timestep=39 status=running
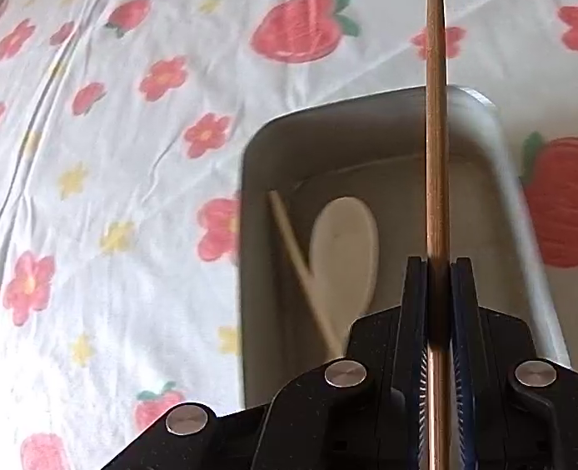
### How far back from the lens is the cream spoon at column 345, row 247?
24.1 cm

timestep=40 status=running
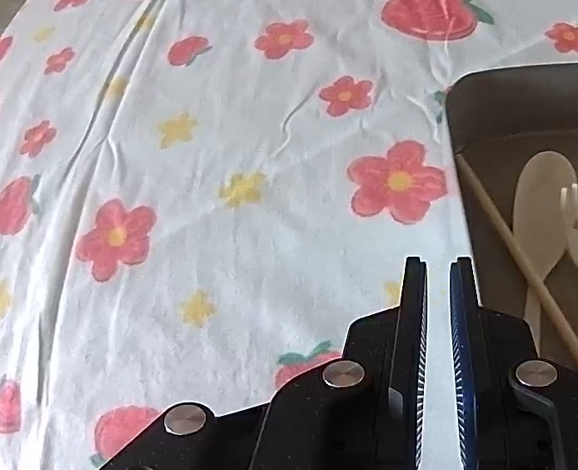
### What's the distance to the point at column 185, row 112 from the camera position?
34.2 cm

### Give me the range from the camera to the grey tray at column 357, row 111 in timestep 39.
24.3 cm

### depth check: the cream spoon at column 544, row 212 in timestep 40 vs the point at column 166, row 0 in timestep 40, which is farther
the point at column 166, row 0 in timestep 40

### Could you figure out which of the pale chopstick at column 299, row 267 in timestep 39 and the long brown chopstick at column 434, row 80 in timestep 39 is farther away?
the pale chopstick

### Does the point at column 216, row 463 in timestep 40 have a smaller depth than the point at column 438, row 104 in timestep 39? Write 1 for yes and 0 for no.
1

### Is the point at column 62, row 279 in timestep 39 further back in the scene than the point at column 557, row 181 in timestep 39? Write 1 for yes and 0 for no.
1

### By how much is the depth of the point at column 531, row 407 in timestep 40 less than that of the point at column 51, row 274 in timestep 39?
25.6 cm

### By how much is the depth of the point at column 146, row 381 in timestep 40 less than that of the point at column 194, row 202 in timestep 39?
6.1 cm

